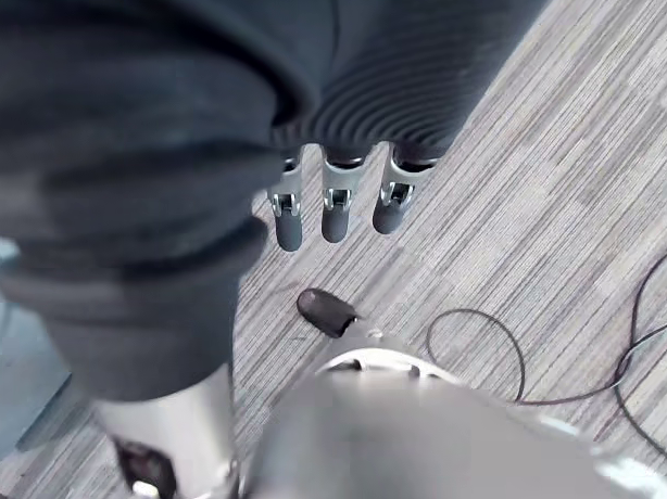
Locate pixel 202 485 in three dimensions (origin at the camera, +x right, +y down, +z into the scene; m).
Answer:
(-0.033, 0.060, 0.078)

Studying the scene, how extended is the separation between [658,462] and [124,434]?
829 mm

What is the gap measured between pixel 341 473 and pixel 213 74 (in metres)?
0.113

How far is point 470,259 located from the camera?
2.004 feet

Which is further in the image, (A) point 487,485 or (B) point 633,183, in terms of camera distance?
(B) point 633,183

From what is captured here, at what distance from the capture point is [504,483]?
0.341ft

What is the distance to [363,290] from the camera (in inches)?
24.51

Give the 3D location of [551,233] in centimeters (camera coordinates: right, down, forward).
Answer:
(39.2, -2.8, 60.3)

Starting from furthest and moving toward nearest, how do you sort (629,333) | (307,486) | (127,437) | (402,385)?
(629,333), (402,385), (307,486), (127,437)

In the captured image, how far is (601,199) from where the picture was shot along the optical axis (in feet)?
1.971

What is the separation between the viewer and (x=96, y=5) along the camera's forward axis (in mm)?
38

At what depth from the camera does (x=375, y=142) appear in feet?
0.303

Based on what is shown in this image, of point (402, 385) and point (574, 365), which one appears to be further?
point (574, 365)

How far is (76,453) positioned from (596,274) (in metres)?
1.055

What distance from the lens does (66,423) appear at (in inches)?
24.79

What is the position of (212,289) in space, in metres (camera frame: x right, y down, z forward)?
(-0.023, 0.008, 0.060)

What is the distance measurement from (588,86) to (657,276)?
366 mm

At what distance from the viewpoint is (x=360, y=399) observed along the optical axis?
12.9 centimetres

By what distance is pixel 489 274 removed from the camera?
1.983 feet

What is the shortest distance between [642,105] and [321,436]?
32.47 inches

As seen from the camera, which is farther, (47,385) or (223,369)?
(47,385)

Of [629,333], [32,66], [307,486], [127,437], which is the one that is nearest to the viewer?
[32,66]

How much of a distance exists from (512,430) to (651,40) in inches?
33.95
